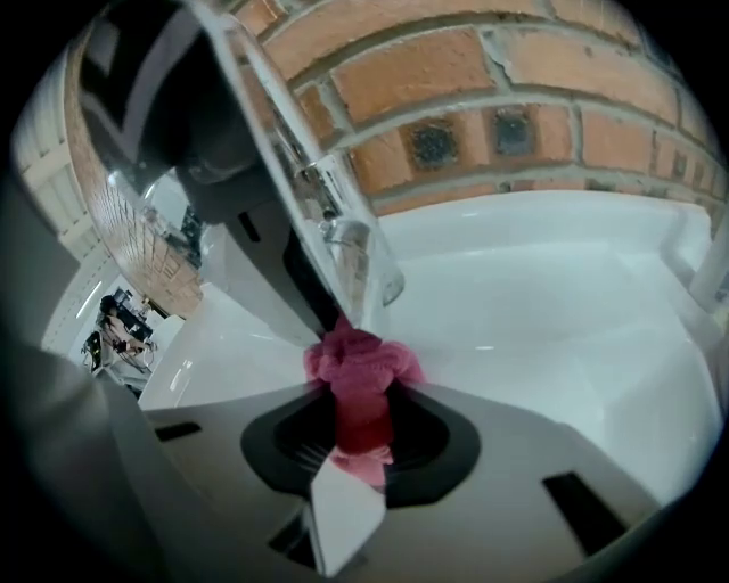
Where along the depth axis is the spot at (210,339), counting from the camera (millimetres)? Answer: Around 261 mm.
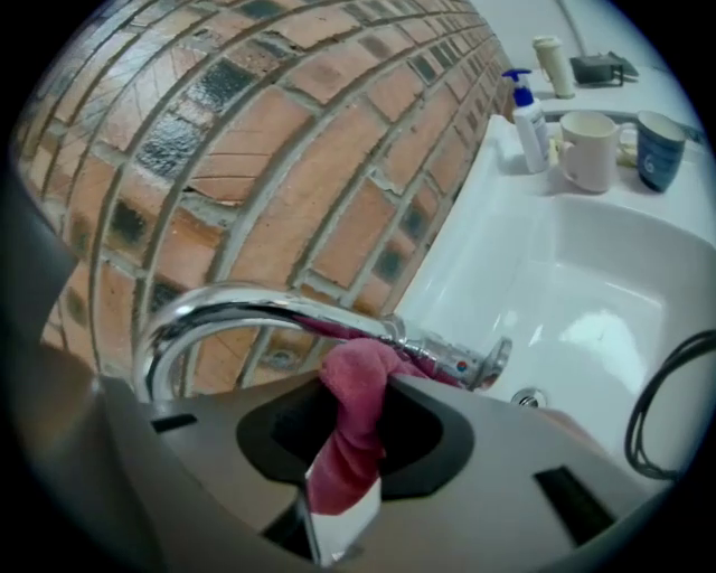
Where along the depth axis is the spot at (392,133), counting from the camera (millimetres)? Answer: Around 147 mm.
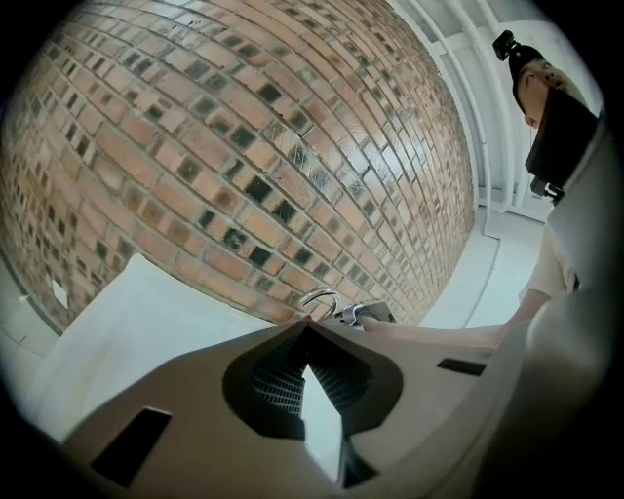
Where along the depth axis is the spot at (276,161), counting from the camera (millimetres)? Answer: Around 294 mm.
